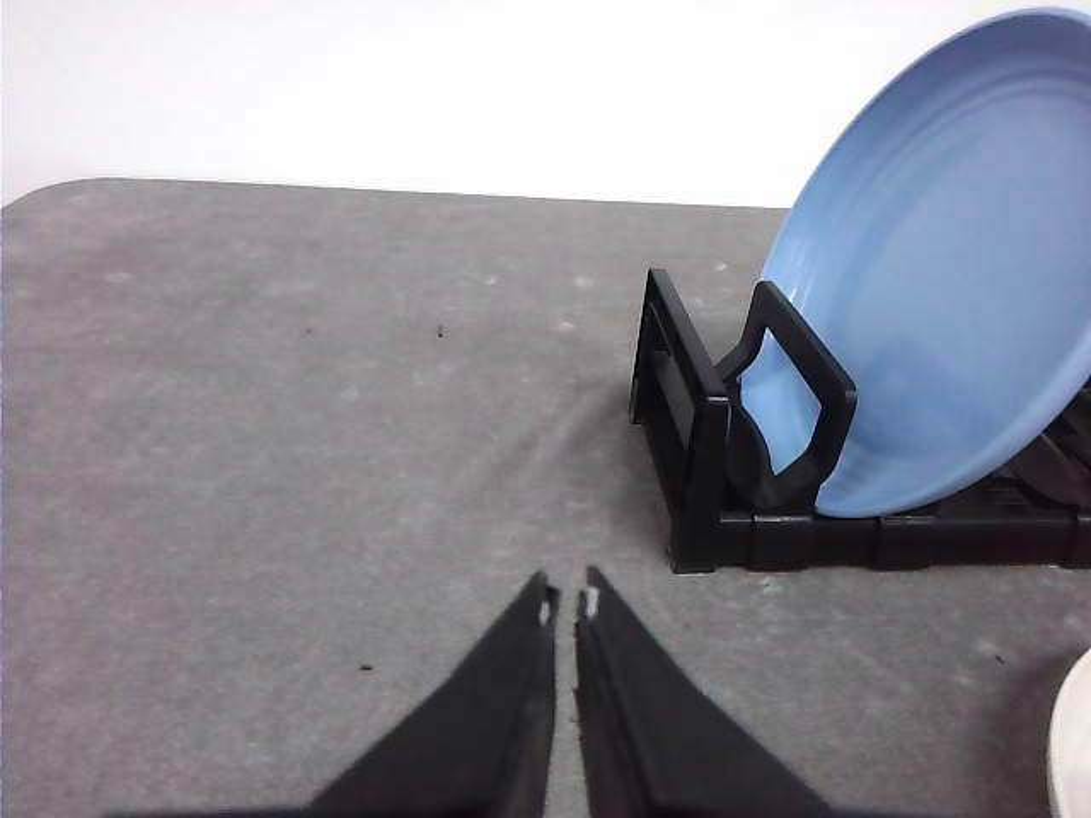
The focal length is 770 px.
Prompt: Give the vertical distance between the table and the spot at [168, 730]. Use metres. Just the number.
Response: 0.000

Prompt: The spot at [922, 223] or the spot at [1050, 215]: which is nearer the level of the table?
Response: spot at [922, 223]

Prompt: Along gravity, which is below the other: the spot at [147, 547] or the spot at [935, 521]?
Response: spot at [147, 547]

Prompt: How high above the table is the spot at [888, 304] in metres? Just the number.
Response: 0.079

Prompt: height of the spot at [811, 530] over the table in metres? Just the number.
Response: 0.019

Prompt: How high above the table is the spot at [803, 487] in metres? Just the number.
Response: 0.034

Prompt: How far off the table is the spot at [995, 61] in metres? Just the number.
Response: 0.178

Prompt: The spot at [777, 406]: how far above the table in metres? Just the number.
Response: 0.029

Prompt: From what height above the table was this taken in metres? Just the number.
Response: 0.209

